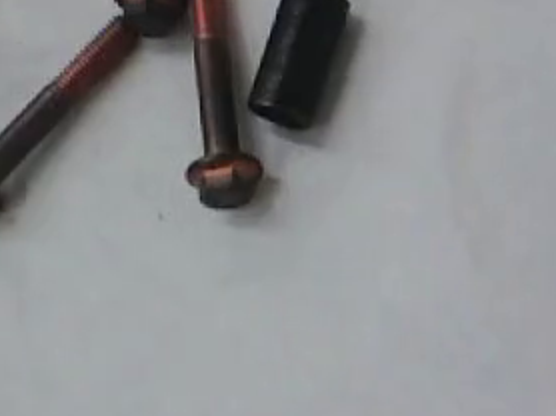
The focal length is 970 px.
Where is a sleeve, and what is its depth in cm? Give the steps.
Location: (303, 53)
Edges: (266, 43), (332, 65)
Apparent span = √((332 - 266)² + (65 - 43)²) = 70 px
Real span ≈ 1.5 cm
Distance = focal length × real span / apparent span = 970 × 1.5 / 70 = 20.8 cm
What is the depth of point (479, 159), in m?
0.219
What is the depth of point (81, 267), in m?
0.253
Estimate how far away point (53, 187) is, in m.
0.257
